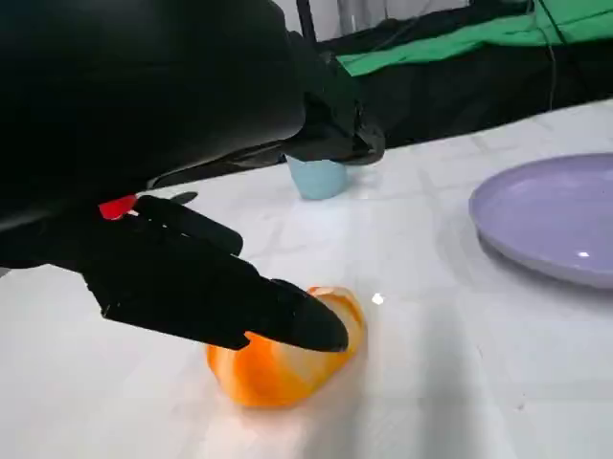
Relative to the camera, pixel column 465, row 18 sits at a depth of 100.9 centimeters.
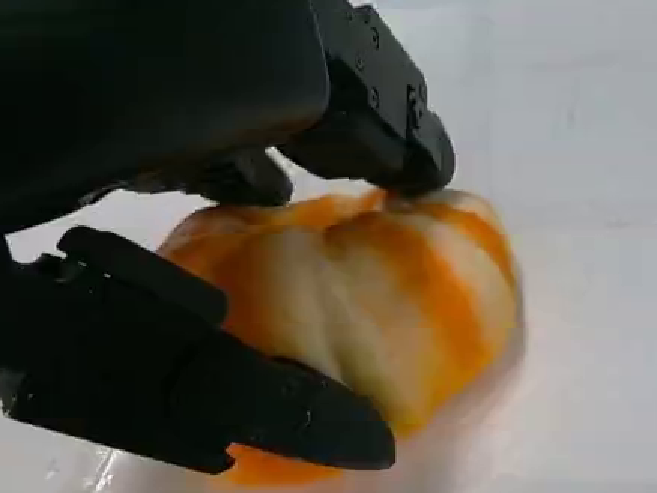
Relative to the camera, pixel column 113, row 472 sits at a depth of 17.5 centimeters.
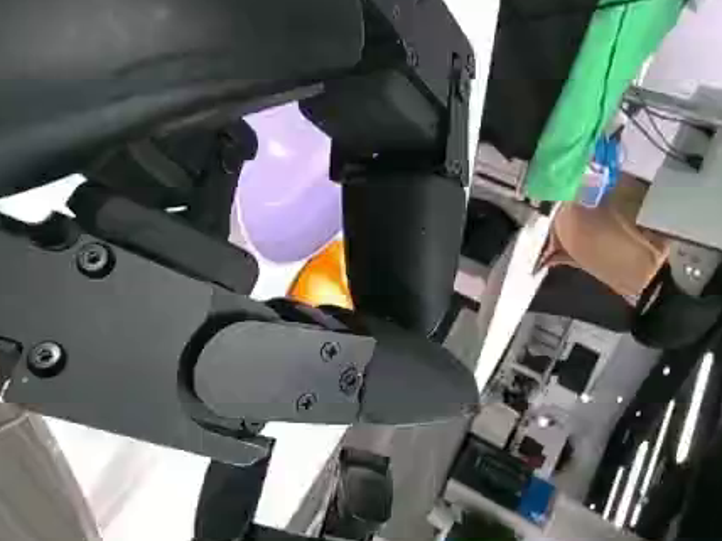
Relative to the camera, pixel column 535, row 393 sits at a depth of 600.7 centimeters.
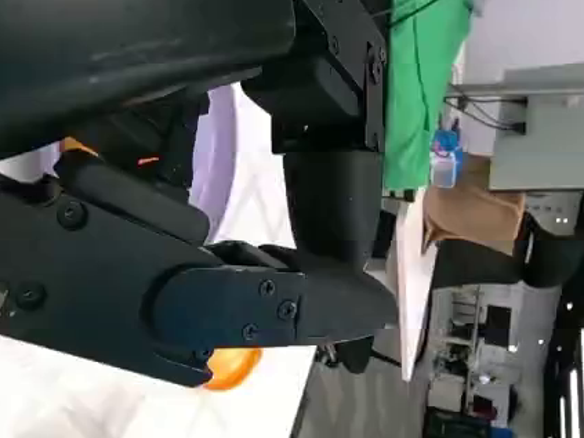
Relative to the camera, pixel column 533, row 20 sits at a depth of 201.2 centimeters.
